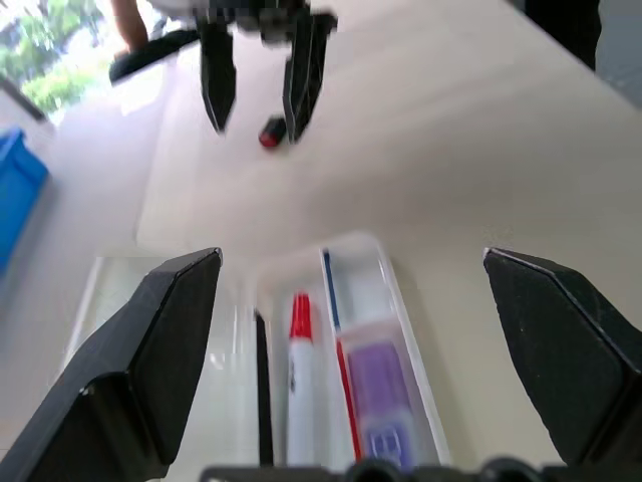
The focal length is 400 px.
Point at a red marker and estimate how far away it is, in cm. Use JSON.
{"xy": [299, 353], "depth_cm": 22.0}
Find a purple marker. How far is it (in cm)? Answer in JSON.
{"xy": [380, 395], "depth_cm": 19.3}
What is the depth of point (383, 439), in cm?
17.9
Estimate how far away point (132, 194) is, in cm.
42.6
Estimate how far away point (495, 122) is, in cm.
28.3
